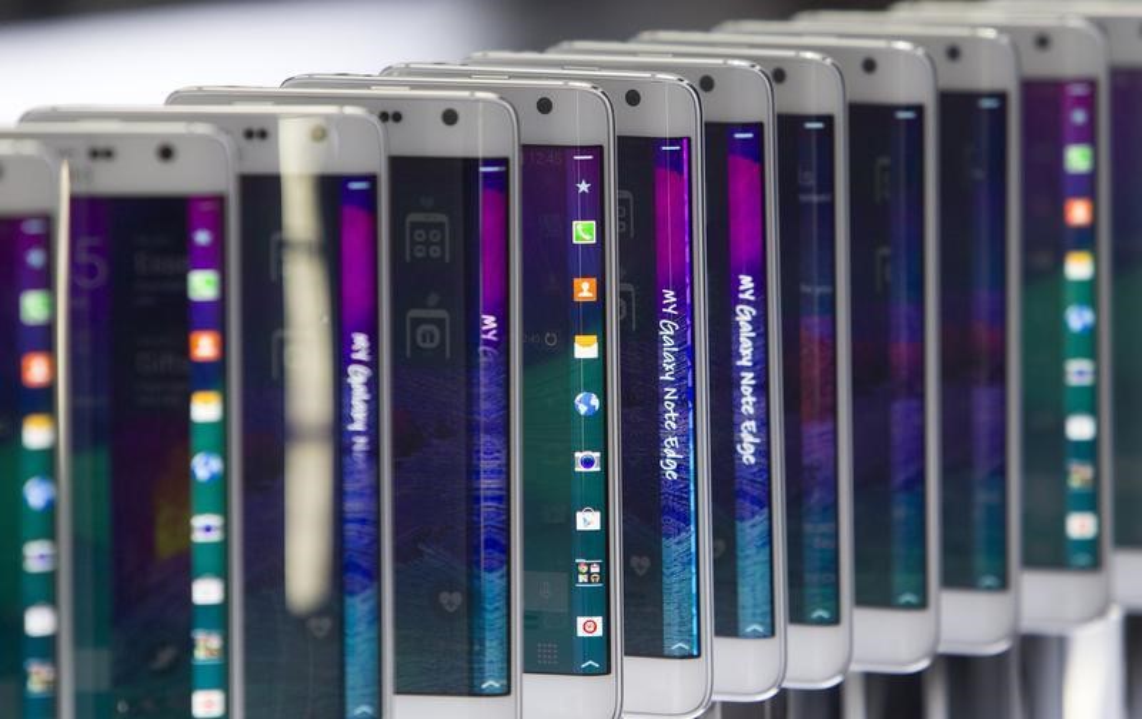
> I want to know how far the smartphone screen located at 450,427 is from the camera.
0.784 m
> I want to know how far the white smartphone located at 805,348 is from the camera.
0.869 m
> I want to know how far the spot at pixel 920,410 is from the camera.
0.904 m
> I want to know how far the spot at pixel 1002,303 is from the camera.
0.934 m
